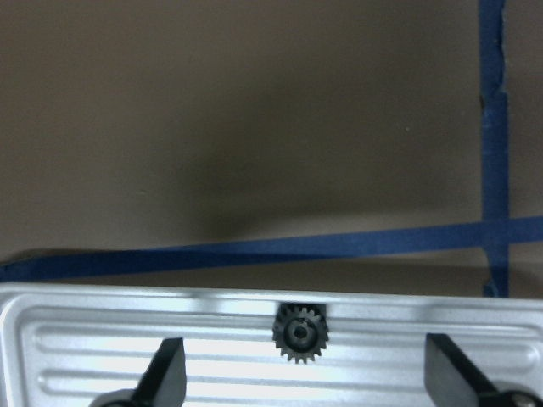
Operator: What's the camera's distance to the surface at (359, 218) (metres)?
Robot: 0.155 metres
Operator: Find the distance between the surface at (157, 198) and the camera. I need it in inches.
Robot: 6.2 inches
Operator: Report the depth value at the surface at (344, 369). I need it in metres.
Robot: 0.163 metres
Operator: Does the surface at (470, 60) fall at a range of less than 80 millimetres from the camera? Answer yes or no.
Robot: no
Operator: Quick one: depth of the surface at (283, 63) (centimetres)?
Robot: 14.8 centimetres
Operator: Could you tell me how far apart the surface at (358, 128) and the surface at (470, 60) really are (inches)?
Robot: 1.8 inches
